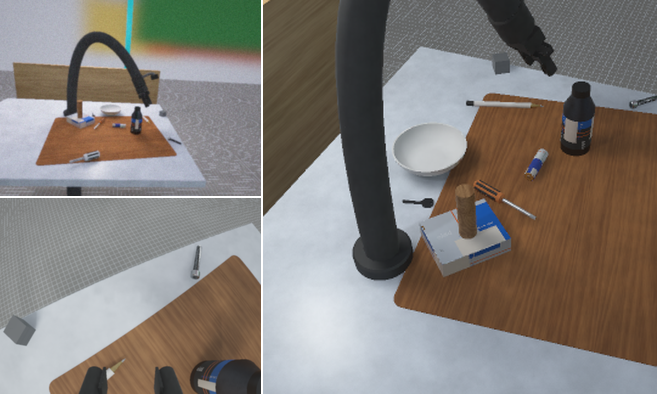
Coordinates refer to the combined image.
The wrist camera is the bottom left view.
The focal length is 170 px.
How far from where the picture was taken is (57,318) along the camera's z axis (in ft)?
0.79

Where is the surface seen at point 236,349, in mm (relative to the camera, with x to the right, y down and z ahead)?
(167, 84, 232)

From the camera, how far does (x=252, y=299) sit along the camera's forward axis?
0.26 metres

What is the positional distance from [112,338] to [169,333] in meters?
0.08

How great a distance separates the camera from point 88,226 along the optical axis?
1072 mm

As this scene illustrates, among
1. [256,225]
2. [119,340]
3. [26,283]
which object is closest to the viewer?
[119,340]

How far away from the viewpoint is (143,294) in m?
0.26

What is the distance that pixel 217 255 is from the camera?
291mm

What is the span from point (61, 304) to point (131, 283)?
11.2 centimetres

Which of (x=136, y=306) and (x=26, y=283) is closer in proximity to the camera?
(x=136, y=306)

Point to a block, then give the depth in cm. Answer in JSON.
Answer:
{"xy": [19, 330], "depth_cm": 20.3}

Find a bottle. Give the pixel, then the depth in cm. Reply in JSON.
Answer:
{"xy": [232, 378], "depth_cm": 12.9}

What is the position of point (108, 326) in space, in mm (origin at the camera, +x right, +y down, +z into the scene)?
(-32, 43, 241)

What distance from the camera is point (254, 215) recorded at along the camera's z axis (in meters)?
1.23

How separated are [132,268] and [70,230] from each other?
96.4 centimetres

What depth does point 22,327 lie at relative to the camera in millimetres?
205

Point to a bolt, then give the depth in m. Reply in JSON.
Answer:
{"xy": [195, 271], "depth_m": 0.259}

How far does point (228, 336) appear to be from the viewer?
23.9 cm

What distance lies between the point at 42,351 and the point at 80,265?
0.81 meters
